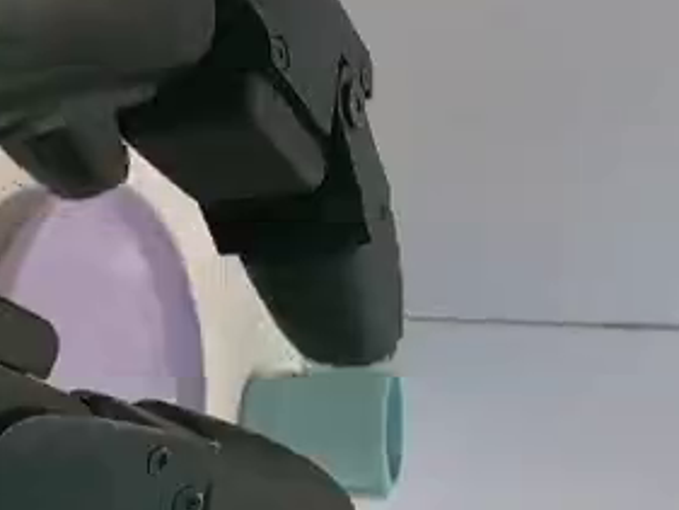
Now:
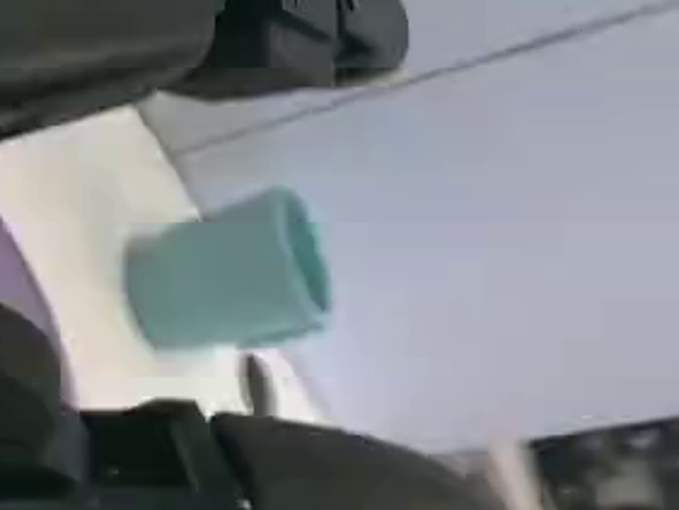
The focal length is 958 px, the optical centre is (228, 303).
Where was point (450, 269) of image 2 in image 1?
[499, 488]
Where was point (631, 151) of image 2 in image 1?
out of view
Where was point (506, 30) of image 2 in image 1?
[608, 305]
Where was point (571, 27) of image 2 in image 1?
[661, 320]
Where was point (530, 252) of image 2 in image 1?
[572, 496]
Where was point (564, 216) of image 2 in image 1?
[610, 474]
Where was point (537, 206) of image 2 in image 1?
[590, 458]
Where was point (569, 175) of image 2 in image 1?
[624, 440]
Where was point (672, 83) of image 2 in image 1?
out of view
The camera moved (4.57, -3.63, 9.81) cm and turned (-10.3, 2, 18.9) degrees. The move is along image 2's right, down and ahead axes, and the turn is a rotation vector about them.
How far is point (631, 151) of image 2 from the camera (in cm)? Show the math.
In image 1: out of view, so can't triangulate
Depth: about 58.0 cm
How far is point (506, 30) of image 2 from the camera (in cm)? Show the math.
In image 1: (608, 305)
Lens distortion: small
Without the rotation = (608, 305) rotated by (10.3, -2, -18.9) degrees = (532, 14)
Shift in x = 532 - 506 = 26 px
Pixels from centre = 532 - 228 = 304 px
Depth = (focal length * move right - pixels from centre * move ahead) / shift = (958 * 4.57 - 304 * 9.81) / 26 = (4378.06 - 2982.24) / 26 = 1395.82 / 26 = 53.7 cm
